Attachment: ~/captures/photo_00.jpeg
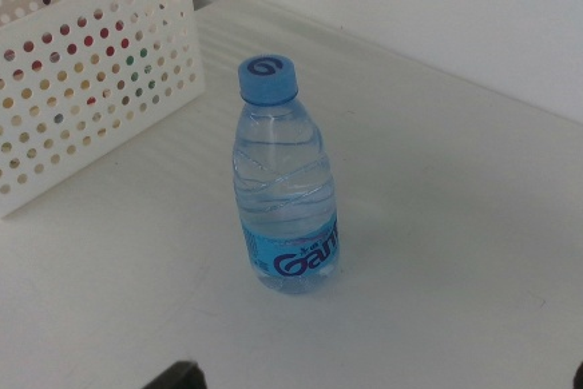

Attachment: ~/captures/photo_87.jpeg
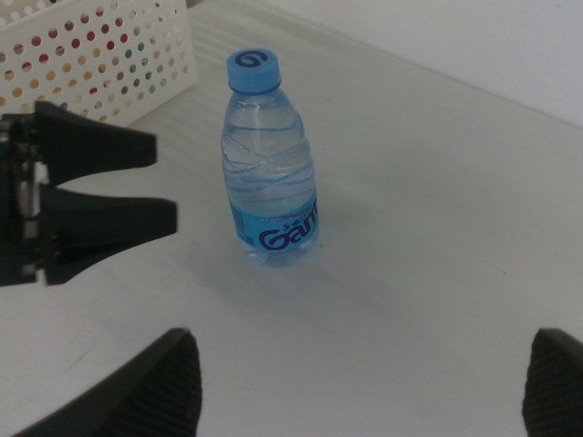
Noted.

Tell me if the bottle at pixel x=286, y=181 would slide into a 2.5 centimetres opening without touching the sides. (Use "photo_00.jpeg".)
no

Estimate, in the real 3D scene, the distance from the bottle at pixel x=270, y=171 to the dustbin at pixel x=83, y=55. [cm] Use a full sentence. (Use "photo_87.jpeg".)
The Euclidean distance from the bottle at pixel x=270, y=171 to the dustbin at pixel x=83, y=55 measures 23.8 centimetres.

